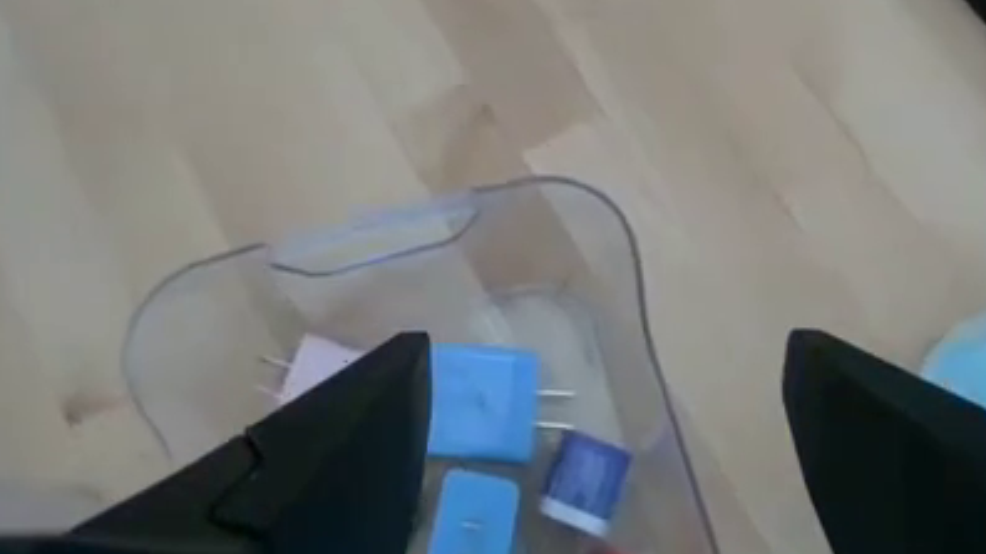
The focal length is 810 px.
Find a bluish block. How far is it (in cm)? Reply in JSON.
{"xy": [483, 373], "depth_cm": 32.6}
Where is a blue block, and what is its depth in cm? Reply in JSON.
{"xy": [478, 508], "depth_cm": 28.6}
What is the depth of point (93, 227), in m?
0.375
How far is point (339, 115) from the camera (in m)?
0.393
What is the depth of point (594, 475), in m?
0.315
